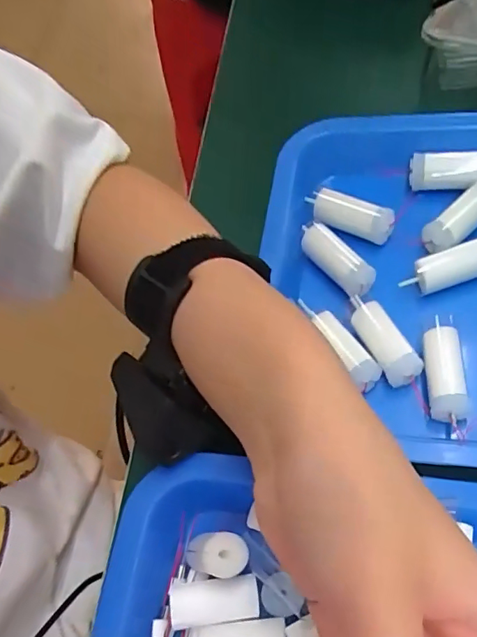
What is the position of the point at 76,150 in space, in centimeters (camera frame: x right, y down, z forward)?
(-7.3, -7.3, 29.2)

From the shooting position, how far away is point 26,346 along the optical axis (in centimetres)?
91.0

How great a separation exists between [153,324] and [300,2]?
400 millimetres

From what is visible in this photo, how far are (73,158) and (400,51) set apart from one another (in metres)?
0.313

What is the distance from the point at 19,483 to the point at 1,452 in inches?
1.90

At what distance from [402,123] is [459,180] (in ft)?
0.164

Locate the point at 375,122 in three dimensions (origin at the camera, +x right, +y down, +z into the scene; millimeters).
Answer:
(92, -116, 344)

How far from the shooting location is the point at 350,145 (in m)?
0.350

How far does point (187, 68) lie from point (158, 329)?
1062 mm

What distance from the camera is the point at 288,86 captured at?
0.634 meters

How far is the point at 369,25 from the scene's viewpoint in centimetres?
48.6

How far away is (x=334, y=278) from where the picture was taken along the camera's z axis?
30.3cm

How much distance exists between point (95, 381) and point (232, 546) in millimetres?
729

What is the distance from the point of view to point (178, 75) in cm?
121.5

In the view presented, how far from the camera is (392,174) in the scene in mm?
343

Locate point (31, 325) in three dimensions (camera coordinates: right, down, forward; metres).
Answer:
(-0.321, 0.033, 0.910)

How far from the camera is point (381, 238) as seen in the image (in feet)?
1.043

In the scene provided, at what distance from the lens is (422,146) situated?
13.13 inches
